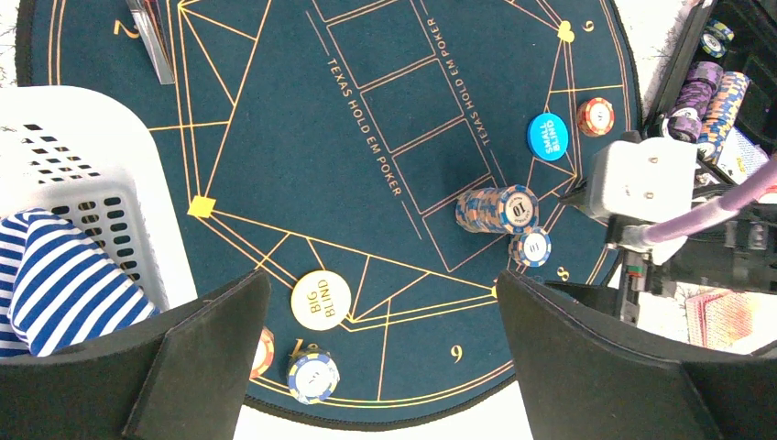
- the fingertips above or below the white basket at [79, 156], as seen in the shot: below
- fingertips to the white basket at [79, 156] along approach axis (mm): 102
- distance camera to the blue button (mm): 414
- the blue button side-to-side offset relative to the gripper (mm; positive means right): 169
